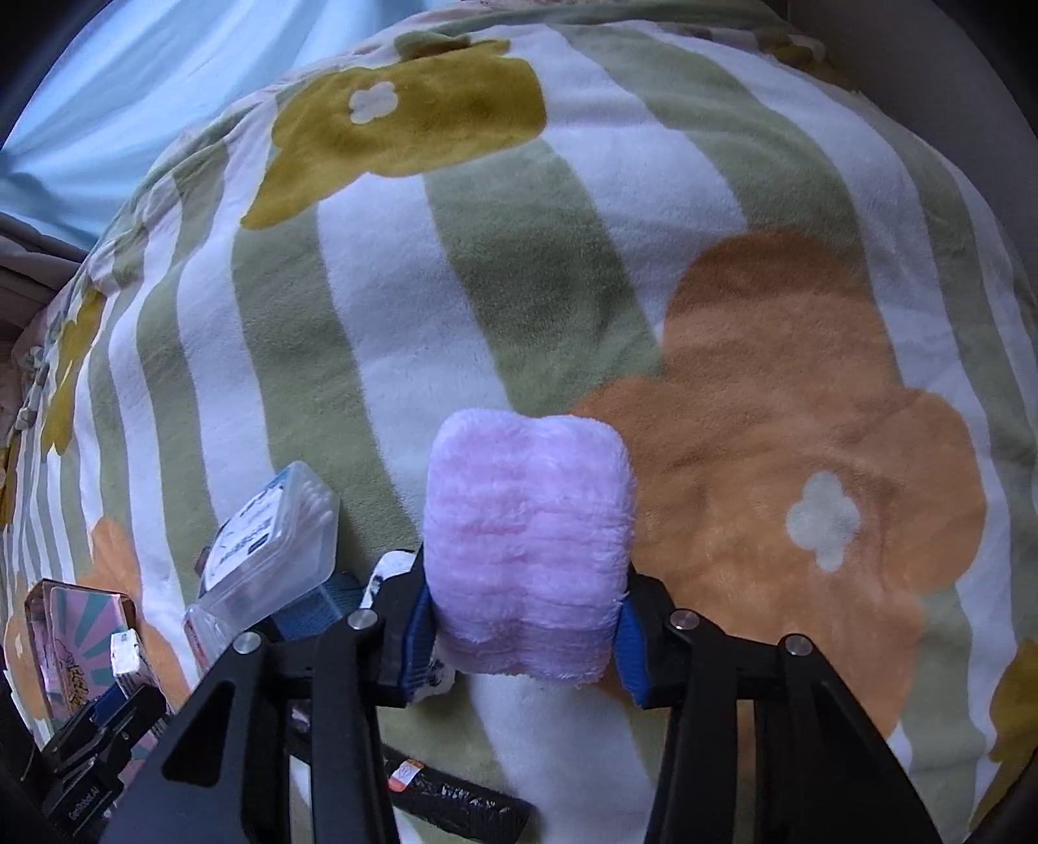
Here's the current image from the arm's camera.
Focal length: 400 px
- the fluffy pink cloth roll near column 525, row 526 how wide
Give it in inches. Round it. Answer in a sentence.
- A gripper closing on the fluffy pink cloth roll near column 525, row 526 needs an opening of about 2 in.
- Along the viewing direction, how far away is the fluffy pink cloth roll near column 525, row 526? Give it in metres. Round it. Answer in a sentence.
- Relative to the camera, the fluffy pink cloth roll near column 525, row 526 sits at a depth of 0.09 m.
